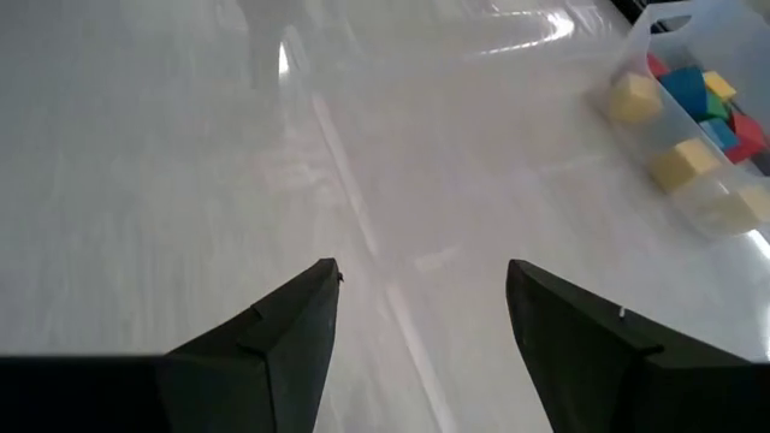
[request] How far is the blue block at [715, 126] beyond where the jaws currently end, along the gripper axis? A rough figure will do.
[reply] 25 centimeters
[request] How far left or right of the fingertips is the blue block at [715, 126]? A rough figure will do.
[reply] Right 28 centimeters
